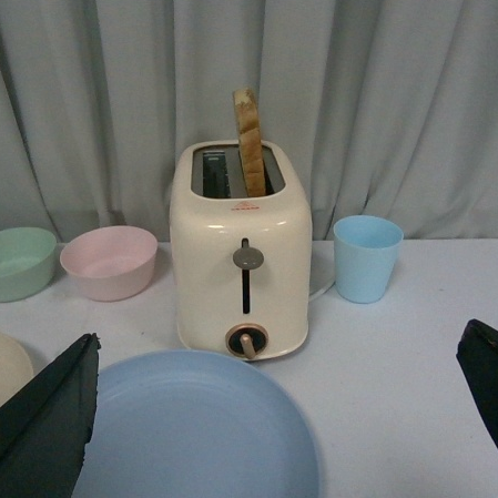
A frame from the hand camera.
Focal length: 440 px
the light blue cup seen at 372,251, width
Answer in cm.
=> 6.5
